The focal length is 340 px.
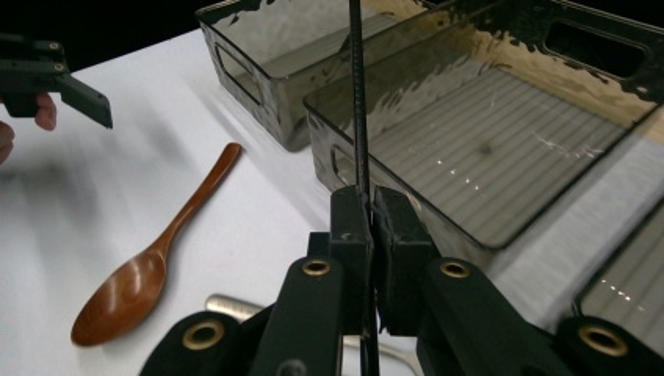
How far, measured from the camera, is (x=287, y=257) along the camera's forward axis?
237 millimetres

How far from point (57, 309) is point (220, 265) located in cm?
11.0

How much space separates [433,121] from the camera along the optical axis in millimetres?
316

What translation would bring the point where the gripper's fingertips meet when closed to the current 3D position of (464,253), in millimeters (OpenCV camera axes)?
(55, 25, 51)

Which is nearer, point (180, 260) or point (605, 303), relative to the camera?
point (605, 303)

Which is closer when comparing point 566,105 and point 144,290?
point 144,290

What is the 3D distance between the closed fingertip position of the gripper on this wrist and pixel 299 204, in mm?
158

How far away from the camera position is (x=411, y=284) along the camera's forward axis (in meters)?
0.07

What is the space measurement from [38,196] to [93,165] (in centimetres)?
4.8

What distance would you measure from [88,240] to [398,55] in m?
0.28

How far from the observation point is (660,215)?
237 millimetres

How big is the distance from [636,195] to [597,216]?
0.132 ft

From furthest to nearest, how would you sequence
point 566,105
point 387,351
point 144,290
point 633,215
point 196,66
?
point 196,66 > point 566,105 > point 633,215 > point 144,290 > point 387,351

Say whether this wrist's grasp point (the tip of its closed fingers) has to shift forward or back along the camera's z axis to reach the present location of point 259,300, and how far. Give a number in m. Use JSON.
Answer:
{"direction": "forward", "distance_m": 0.106}

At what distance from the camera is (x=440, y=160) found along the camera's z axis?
28.4cm

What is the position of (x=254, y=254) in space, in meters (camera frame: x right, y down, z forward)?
(-0.054, 0.047, 0.241)

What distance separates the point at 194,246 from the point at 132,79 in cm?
26.9

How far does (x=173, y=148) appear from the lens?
0.32 m

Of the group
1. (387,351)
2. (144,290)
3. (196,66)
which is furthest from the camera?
(196,66)

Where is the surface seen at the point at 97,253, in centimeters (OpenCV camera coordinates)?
(-17.4, 4.8, 25.2)

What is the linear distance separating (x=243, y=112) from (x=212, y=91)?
0.06m

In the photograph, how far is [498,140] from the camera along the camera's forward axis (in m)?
0.29

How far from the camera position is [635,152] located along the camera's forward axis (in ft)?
0.90

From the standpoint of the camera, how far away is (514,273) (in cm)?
21.7

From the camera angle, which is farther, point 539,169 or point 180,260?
point 539,169

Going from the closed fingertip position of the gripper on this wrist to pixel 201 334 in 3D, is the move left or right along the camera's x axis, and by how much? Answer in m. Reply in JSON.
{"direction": "left", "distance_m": 0.030}

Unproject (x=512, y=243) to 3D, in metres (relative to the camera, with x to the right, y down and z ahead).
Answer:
(0.079, 0.024, 0.148)
